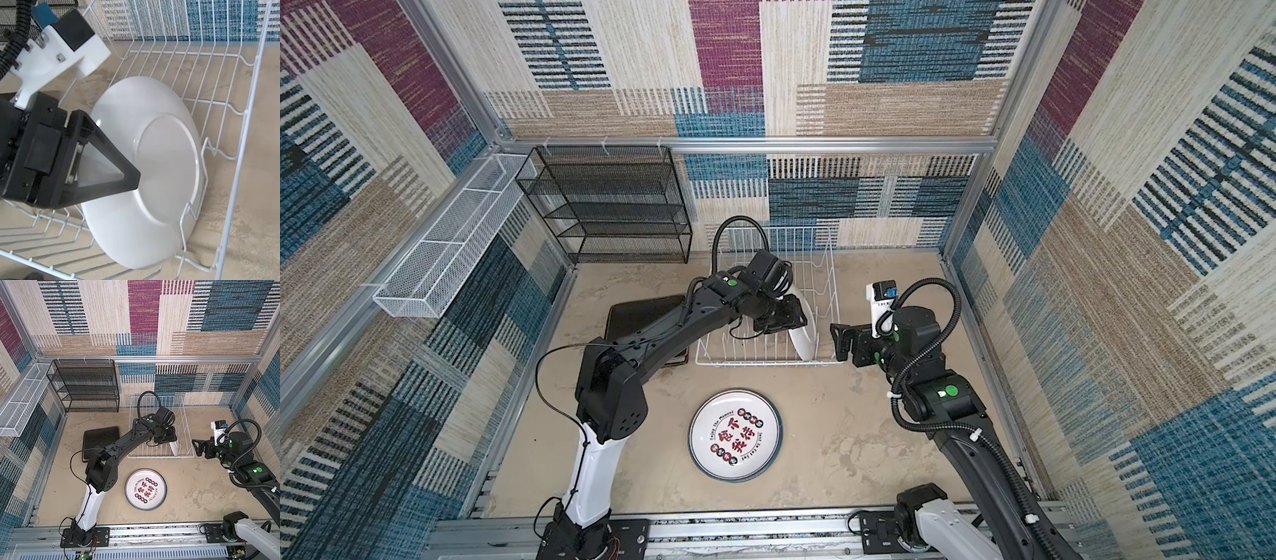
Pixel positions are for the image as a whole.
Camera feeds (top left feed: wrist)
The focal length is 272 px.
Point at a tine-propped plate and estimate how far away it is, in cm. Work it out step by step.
Pixel: (163, 158)
Edges: (134, 269), (155, 79)
Apparent size = √((155 - 134)² + (269 - 79)²) = 191 px
Physical size ≈ 18.8 cm
Distance from the camera = focal length · physical size / apparent size = 272 · 18.8 / 191 = 26.8 cm
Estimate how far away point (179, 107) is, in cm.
32.6
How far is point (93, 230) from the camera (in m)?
0.23
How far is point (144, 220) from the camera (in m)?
0.26
